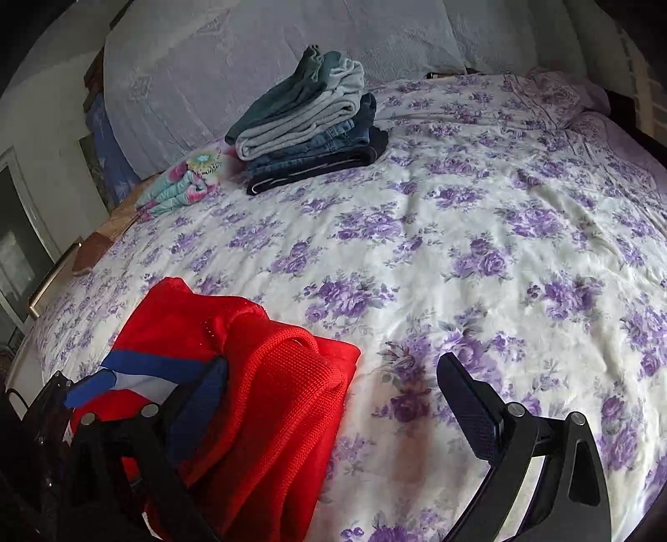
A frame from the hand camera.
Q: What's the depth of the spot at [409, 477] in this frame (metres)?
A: ~0.087m
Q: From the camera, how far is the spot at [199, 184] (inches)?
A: ~20.1in
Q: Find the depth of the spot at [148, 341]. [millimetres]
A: ~143mm
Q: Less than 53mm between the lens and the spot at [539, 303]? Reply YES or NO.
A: NO
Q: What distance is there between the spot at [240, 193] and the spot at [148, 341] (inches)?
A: ~15.9in
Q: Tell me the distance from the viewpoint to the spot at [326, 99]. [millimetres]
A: ~327mm
